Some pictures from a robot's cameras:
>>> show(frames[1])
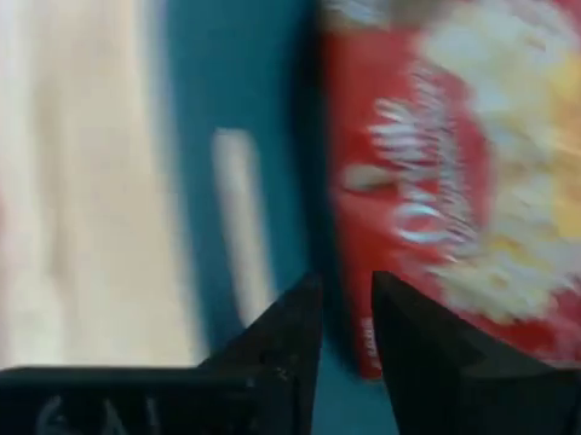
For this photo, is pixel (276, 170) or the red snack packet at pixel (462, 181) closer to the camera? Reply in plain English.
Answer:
Between pixel (276, 170) and the red snack packet at pixel (462, 181), the lens is nearest to the red snack packet at pixel (462, 181).
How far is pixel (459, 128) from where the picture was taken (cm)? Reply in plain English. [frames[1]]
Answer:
The scene depth at pixel (459, 128) is 13.7 centimetres.
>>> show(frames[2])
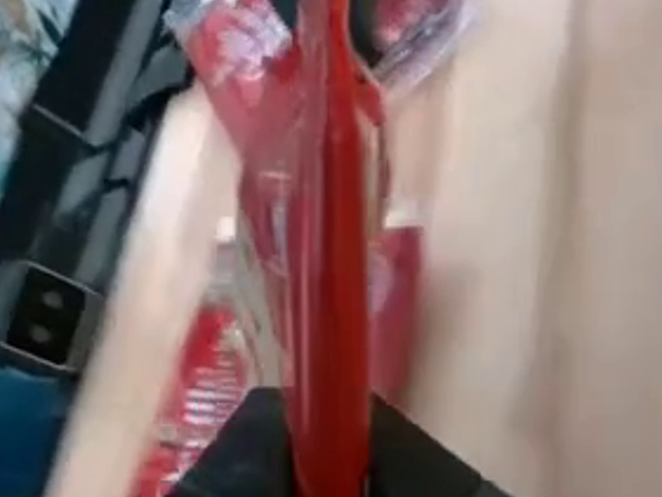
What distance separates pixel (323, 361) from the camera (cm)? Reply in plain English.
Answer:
The camera's distance to pixel (323, 361) comes out to 7.7 centimetres.
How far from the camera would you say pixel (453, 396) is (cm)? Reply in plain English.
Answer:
Seen from the camera, pixel (453, 396) lies at a depth of 22.2 centimetres.
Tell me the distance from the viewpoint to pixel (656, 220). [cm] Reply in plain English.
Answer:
Measured from the camera, pixel (656, 220) is 21.1 centimetres away.
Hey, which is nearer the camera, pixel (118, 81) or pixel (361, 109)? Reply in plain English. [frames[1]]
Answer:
Looking at pixel (118, 81) and pixel (361, 109), the camera sits closer to pixel (361, 109).
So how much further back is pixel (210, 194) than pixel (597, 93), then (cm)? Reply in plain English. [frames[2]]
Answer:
Along the optical axis, pixel (210, 194) lies beyond pixel (597, 93) by 11.2 centimetres.
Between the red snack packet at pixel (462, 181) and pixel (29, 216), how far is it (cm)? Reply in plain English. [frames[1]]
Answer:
The estimated distance from the red snack packet at pixel (462, 181) to pixel (29, 216) is 24.1 centimetres.
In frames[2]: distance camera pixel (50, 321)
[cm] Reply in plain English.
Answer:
The camera's distance to pixel (50, 321) comes out to 34.2 centimetres.
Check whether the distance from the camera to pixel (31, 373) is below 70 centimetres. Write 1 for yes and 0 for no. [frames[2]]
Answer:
1
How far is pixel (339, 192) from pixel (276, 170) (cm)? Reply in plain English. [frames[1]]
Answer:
The vector from pixel (339, 192) to pixel (276, 170) has a length of 6.1 centimetres.
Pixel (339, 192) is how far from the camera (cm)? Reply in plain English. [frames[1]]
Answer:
The z-distance from the camera to pixel (339, 192) is 15.4 centimetres.
